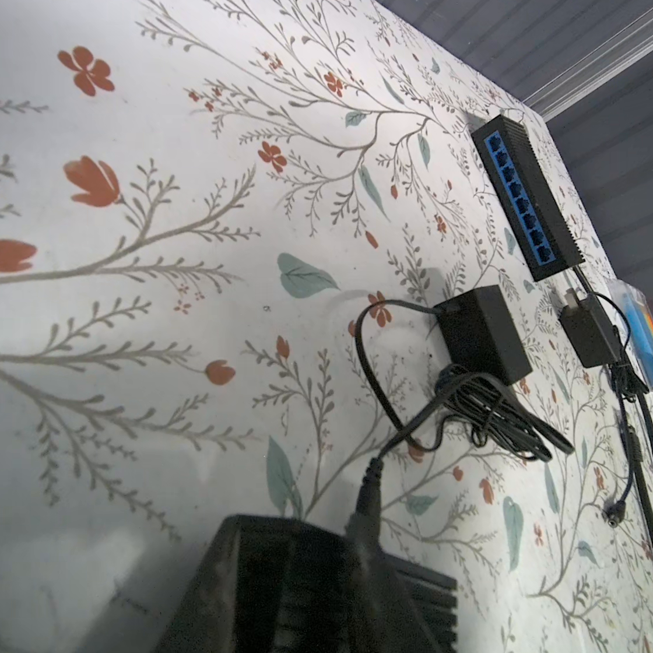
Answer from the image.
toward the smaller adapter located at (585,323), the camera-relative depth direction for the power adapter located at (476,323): farther
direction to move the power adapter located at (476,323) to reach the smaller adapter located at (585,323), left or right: right
